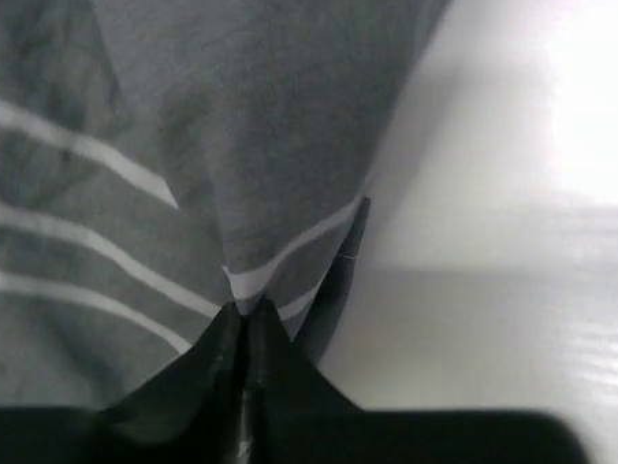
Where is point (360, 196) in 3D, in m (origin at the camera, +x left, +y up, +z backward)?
(-0.015, 0.011, -0.165)

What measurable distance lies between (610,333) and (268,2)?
0.134 m

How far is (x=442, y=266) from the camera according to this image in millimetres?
169

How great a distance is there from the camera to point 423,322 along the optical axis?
0.174m

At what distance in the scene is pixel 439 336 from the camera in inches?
6.83

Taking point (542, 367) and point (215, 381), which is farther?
point (542, 367)

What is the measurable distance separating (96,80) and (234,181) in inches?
2.83

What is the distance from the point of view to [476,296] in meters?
0.168

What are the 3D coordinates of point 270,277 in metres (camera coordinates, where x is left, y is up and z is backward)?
(0.011, -0.012, -0.146)

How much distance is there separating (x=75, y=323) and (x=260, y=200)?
101 millimetres

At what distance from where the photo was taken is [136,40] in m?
0.162

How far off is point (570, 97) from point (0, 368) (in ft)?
0.725

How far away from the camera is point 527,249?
0.533ft

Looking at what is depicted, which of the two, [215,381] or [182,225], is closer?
[215,381]

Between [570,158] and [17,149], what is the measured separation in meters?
0.183

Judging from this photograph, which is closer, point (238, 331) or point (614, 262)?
point (238, 331)

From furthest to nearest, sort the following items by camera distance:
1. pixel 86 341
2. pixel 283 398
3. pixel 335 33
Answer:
pixel 86 341, pixel 335 33, pixel 283 398

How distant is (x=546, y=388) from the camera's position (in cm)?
16.8

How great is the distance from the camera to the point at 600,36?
5.91 inches

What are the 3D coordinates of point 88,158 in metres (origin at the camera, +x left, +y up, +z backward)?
(0.078, 0.026, -0.186)

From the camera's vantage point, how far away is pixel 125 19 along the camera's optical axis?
0.536ft

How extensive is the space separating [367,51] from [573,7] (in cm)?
5.7

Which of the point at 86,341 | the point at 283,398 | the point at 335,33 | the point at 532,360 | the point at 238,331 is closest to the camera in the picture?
the point at 283,398
